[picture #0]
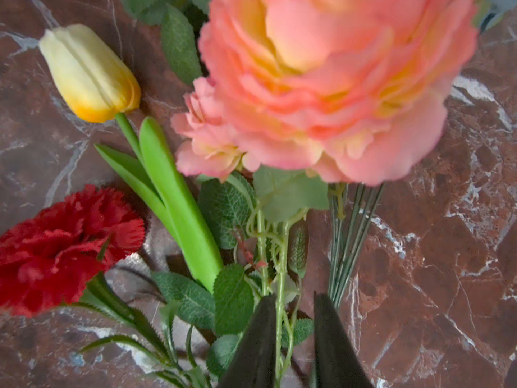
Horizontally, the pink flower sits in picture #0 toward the right.
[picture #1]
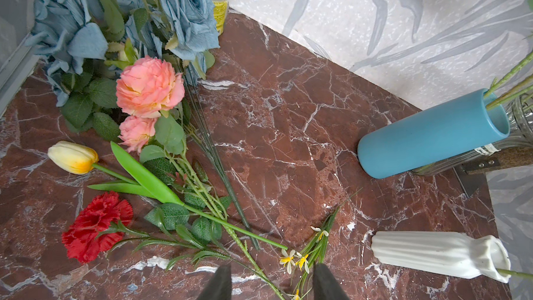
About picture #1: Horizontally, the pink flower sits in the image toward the left.
